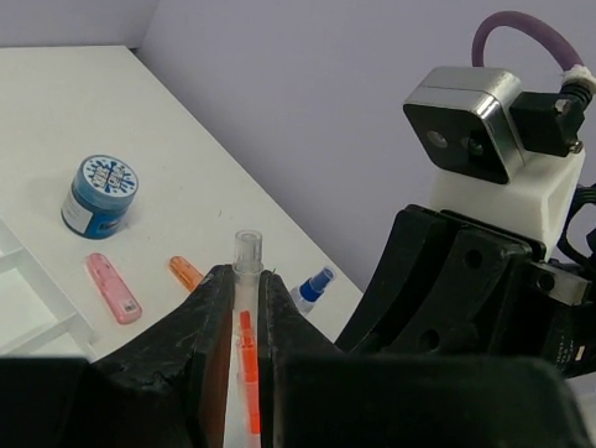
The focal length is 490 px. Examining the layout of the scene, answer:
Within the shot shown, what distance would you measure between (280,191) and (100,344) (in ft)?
1.442

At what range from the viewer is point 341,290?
28.68 inches

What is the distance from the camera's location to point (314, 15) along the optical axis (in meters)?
0.705

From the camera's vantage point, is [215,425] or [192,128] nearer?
[215,425]

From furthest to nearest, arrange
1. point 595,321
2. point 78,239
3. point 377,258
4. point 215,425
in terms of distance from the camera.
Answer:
point 377,258, point 78,239, point 595,321, point 215,425

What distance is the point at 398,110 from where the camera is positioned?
0.694 meters

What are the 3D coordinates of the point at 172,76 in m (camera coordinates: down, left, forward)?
(-0.262, 0.223, 0.848)

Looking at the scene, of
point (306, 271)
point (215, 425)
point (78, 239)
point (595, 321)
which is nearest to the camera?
point (215, 425)

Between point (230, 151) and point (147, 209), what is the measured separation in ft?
0.892

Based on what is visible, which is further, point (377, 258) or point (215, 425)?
point (377, 258)

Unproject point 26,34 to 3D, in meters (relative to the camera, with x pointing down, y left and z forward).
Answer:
(-0.265, 0.379, 0.650)

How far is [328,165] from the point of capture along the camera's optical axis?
0.767 meters

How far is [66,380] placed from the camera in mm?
38

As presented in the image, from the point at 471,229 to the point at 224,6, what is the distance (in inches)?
27.21

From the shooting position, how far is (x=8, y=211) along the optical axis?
480 mm

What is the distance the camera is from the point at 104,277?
1.597 feet

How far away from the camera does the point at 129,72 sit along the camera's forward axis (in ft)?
2.548

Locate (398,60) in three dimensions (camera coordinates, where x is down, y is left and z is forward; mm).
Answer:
(-223, -137, 674)

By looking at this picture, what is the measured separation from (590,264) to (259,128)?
0.631 m

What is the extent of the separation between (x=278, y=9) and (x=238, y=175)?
0.256 m

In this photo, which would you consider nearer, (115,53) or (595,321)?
(595,321)

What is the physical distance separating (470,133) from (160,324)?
0.463ft

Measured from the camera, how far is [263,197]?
0.767 metres
